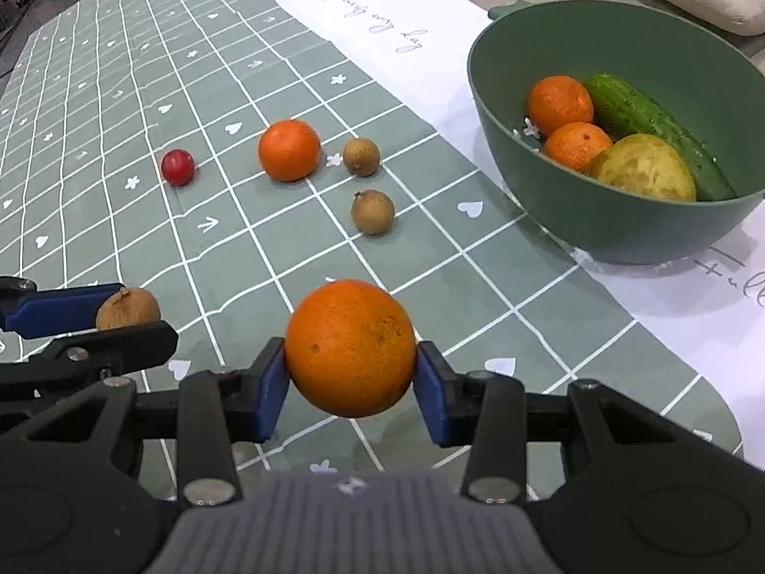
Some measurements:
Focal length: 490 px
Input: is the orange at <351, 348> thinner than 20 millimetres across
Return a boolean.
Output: false
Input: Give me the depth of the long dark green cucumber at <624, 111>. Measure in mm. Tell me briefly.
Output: Around 264 millimetres.
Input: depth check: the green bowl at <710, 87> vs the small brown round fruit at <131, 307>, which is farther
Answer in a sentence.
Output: The green bowl sits farther back.
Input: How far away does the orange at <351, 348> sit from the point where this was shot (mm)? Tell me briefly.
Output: Maybe 118 millimetres.
